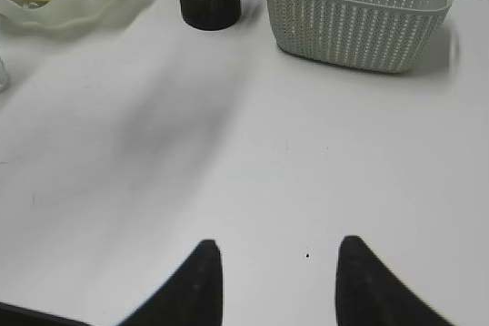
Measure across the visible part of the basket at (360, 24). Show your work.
True span ≈ 17.7 cm
Edge pixels: (272, 25), (439, 25)
Span in pixels = 439 - 272 = 167 px
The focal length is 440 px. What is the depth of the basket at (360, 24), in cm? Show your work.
Depth = focal length * true span / span in pixels = 440 * 17.7 / 167 = 46.6 cm
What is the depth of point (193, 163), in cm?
42.1
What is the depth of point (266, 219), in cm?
38.6
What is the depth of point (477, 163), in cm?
43.2
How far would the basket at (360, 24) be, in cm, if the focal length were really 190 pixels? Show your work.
Depth = focal length * true span / span in pixels = 190 * 17.7 / 167 = 20.1 cm
